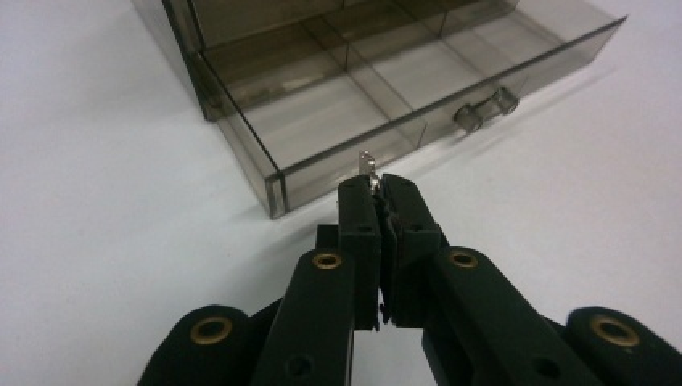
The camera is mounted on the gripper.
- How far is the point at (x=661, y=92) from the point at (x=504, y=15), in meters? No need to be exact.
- Best guess: 0.11 meters.
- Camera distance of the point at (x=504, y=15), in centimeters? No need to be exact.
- I'd say 25 centimeters.
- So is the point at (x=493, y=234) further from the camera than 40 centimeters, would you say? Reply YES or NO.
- NO.
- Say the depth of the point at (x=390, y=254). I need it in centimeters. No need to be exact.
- 8 centimeters.
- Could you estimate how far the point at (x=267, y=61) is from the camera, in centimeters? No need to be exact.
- It's about 20 centimeters away.
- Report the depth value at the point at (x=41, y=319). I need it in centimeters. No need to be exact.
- I'd estimate 12 centimeters.
